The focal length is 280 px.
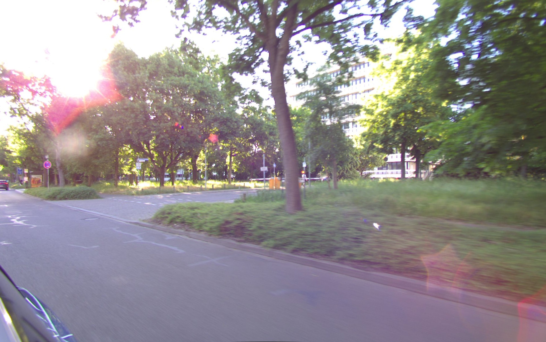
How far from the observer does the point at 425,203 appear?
1012cm

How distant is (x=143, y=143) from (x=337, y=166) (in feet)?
57.0

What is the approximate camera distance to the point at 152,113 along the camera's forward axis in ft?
74.5

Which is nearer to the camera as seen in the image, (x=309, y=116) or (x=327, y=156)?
(x=327, y=156)

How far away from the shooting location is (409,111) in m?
20.1

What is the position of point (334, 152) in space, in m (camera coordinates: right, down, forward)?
(3.28, -0.86, 14.20)

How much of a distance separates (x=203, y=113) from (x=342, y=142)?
17030 mm

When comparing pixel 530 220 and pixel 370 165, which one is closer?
pixel 530 220

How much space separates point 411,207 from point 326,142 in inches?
230

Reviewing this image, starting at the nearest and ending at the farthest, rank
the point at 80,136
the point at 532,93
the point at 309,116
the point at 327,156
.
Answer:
the point at 532,93, the point at 327,156, the point at 80,136, the point at 309,116

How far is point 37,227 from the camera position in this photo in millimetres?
9330

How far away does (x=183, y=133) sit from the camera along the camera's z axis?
24.9 meters

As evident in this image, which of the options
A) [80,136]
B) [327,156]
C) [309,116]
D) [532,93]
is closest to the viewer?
[532,93]

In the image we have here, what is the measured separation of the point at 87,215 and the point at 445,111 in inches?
1081

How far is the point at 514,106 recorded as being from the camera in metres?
7.18

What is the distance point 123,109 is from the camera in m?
22.0

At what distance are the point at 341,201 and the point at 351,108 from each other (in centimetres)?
468

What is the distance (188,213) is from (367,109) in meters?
9.48

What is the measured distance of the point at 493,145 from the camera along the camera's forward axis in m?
7.56

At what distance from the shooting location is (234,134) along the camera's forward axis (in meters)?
27.1

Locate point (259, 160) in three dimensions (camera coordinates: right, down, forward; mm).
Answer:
(-1392, -1439, 41828)

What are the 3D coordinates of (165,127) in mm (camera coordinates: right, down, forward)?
(-8324, -3293, 22876)

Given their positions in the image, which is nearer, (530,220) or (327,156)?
(530,220)
